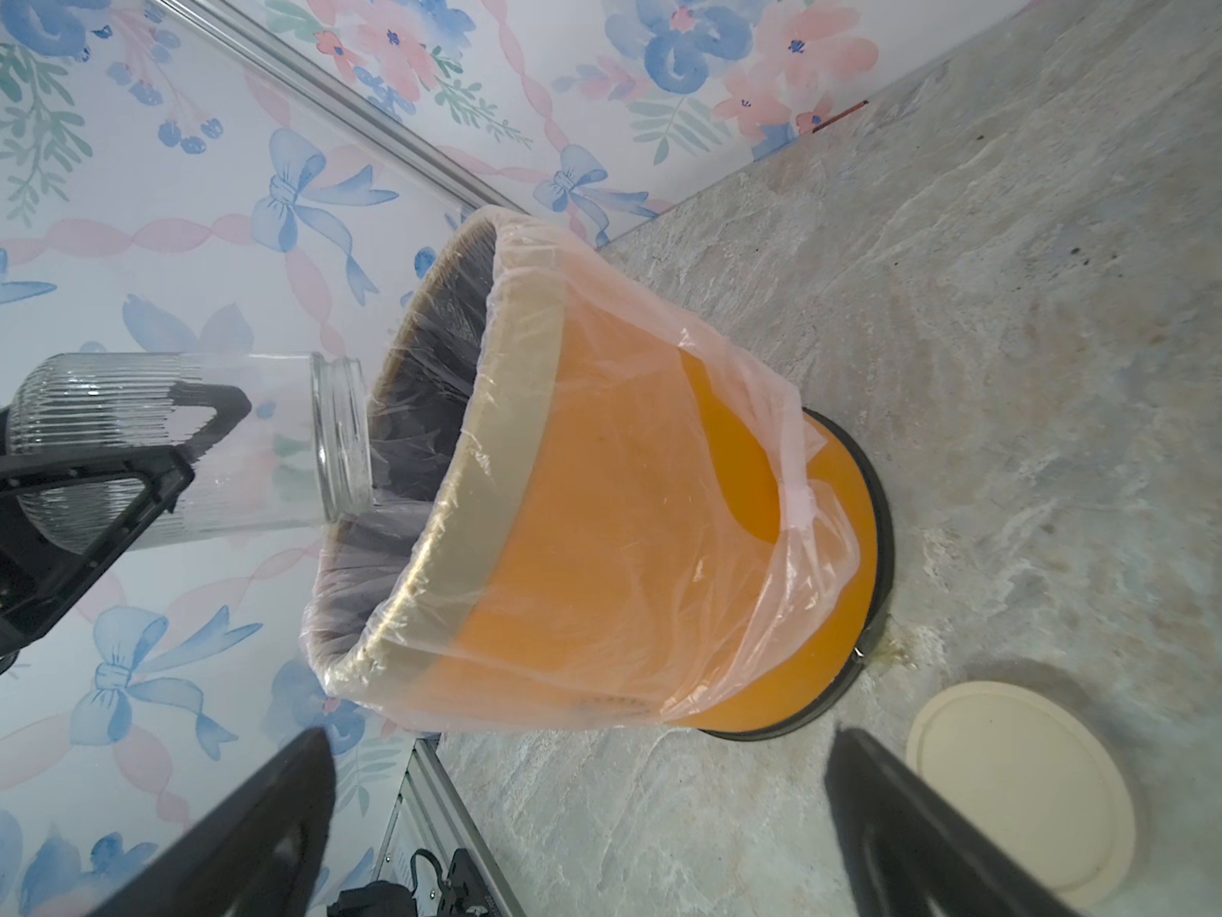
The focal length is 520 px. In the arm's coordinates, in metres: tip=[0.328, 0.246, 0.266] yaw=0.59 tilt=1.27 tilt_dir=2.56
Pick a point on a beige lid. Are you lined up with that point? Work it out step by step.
Beige lid: pixel (1007, 756)
Where the gripper would land if lowered straight down: (1050, 818)
Error right in the picture ≈ -0.007 m
Error up in the picture ≈ 0.022 m
Picture right, in the arm's axes = (cos(yaw), sin(yaw)) = (cos(0.59), sin(0.59)) = (0.831, 0.556)
Picture up, in the arm's axes = (-sin(yaw), cos(yaw)) = (-0.556, 0.831)
Move = error right · picture right + error up · picture up = -0.007 · (0.831, 0.556) + 0.022 · (-0.556, 0.831) = (-0.018, 0.014) m
Goal = tip + move = (0.328, 0.246) + (-0.018, 0.014) = (0.310, 0.260) m
Distance to move = √((-0.018)² + 0.014²) = 0.023 m
Lined up (within 0.02 m)? 0.023 ≥ 0.02, so no
